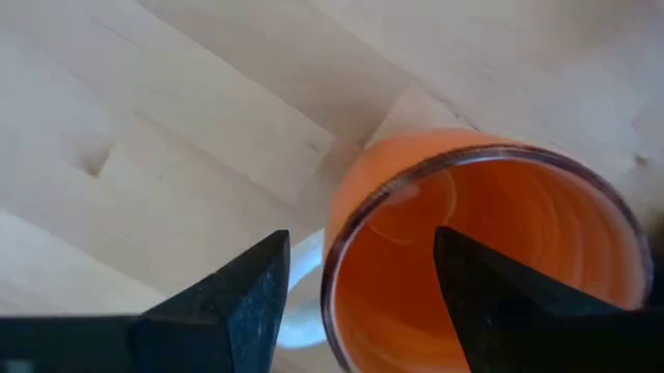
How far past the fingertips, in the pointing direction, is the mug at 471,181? 60 mm forward.
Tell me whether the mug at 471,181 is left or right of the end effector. Right, that's it.
